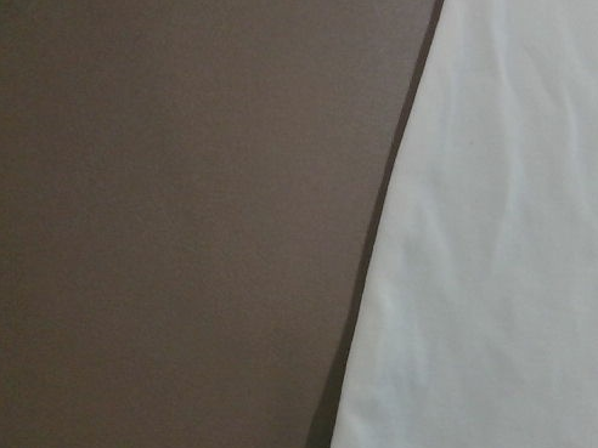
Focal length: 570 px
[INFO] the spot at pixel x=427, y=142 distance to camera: 18 cm
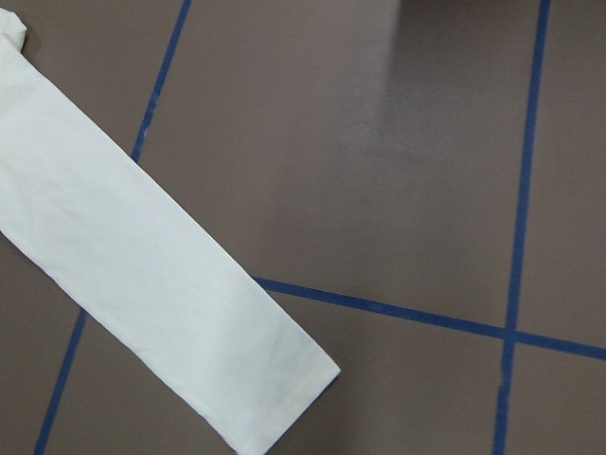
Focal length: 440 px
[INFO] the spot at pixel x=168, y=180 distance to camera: 46 cm
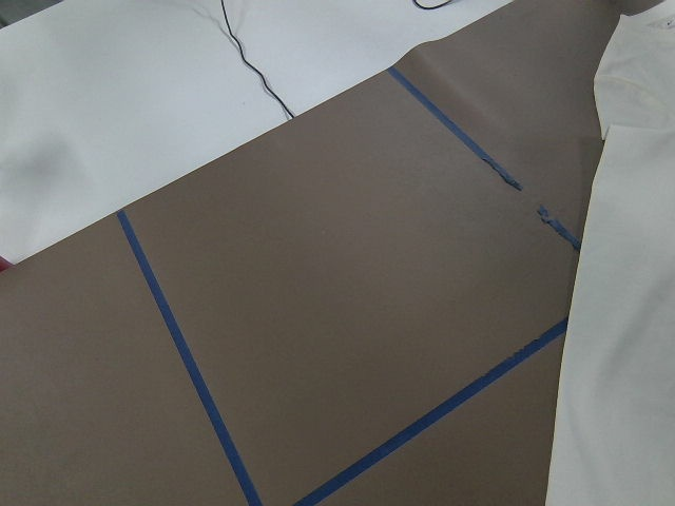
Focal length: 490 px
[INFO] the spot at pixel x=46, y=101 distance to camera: 85 cm
